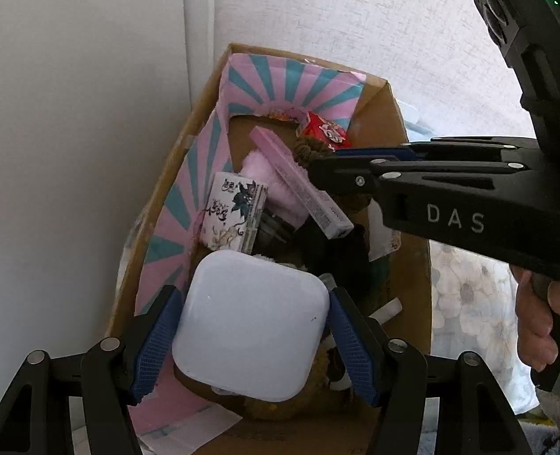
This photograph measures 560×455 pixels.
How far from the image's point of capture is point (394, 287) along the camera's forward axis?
0.606 ft

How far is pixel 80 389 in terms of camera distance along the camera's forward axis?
0.06 metres

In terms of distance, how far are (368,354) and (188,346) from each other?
0.242 ft

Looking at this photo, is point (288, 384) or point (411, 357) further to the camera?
point (288, 384)

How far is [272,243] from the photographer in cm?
22.9

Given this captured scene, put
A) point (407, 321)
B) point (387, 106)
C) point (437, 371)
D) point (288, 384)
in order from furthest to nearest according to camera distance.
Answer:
1. point (387, 106)
2. point (407, 321)
3. point (288, 384)
4. point (437, 371)

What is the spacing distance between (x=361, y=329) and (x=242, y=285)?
2.07 inches

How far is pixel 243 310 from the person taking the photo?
111 mm

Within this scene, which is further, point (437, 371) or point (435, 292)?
point (435, 292)

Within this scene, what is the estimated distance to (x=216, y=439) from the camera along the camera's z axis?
0.12m

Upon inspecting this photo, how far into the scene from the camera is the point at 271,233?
0.23m

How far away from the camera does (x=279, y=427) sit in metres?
0.16

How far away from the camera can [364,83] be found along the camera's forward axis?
241 mm

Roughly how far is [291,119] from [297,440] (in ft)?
0.97

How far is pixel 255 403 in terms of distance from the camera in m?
0.17

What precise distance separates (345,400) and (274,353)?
138mm

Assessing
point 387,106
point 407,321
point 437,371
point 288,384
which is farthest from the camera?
point 387,106

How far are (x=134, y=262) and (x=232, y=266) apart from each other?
61mm

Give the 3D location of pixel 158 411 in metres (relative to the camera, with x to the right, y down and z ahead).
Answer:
(-0.069, 0.108, 0.122)

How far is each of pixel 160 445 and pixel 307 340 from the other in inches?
3.58

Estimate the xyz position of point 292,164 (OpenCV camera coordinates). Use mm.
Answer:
(11, -57, 241)

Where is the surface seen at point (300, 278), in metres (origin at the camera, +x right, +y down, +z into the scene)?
(0.009, 0.022, 0.116)

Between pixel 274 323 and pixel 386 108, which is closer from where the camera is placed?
pixel 274 323
